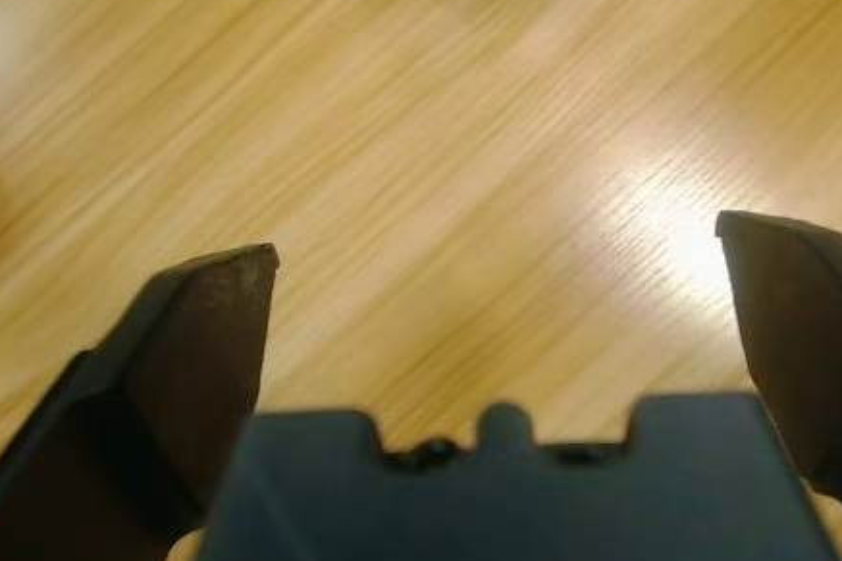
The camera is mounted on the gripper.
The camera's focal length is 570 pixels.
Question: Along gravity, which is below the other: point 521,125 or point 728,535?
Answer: point 521,125

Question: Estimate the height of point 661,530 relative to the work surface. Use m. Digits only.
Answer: 0.173

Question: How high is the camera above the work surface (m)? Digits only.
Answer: 0.218

